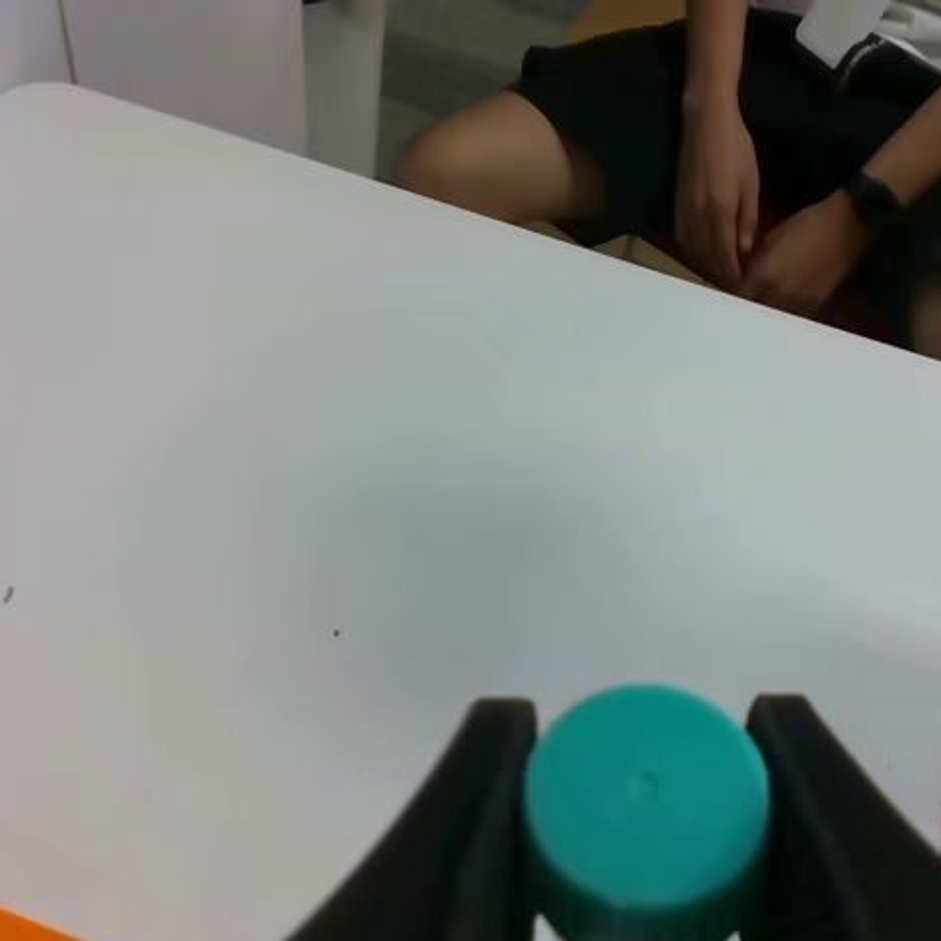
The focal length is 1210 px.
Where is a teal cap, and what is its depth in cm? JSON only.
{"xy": [647, 807], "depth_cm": 9.7}
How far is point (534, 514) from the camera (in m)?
0.519
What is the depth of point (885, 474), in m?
0.581
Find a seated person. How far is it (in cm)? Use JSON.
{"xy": [797, 181], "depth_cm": 120.1}
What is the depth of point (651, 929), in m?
0.093
